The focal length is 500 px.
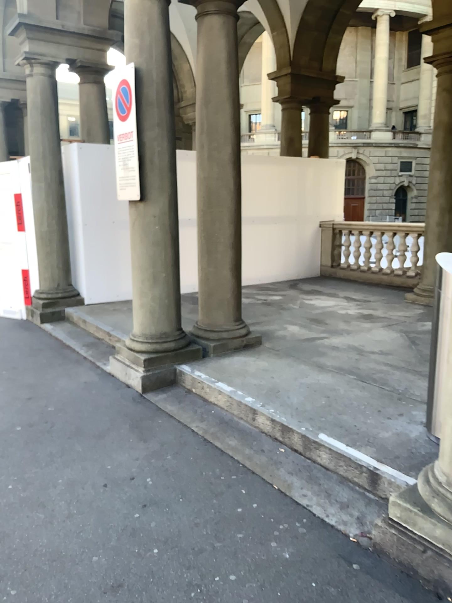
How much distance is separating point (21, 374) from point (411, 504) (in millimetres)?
3659

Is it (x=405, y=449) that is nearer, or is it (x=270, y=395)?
(x=405, y=449)

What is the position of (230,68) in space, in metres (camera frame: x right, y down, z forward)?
(0.05, -1.96, 4.36)

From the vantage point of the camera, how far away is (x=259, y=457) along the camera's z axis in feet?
9.90

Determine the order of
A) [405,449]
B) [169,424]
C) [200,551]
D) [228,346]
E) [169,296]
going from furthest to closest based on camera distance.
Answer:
1. [228,346]
2. [169,296]
3. [169,424]
4. [405,449]
5. [200,551]

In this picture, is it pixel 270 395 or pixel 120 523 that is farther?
pixel 270 395

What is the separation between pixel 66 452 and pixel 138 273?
1660mm

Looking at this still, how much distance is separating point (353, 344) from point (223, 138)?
2.22 metres

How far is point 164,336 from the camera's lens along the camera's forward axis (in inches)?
171

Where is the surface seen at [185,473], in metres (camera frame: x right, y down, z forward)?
(-0.22, 1.01, 2.86)

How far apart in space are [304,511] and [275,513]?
0.14 metres

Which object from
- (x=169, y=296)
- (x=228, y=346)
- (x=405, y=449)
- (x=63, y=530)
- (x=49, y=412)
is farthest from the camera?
(x=228, y=346)

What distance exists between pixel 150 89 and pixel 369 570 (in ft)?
11.7

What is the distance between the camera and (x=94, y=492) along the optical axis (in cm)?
269

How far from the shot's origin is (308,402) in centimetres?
344

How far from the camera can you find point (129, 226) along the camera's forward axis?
4266 millimetres

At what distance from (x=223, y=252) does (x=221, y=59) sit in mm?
1657

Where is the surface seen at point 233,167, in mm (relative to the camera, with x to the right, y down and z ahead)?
(72, -1143, 4504)

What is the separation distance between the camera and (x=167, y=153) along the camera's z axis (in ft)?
13.4

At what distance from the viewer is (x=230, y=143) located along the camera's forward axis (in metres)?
4.45

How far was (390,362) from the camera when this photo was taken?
165 inches

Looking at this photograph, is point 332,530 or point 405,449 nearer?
point 332,530

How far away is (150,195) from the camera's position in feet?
13.6
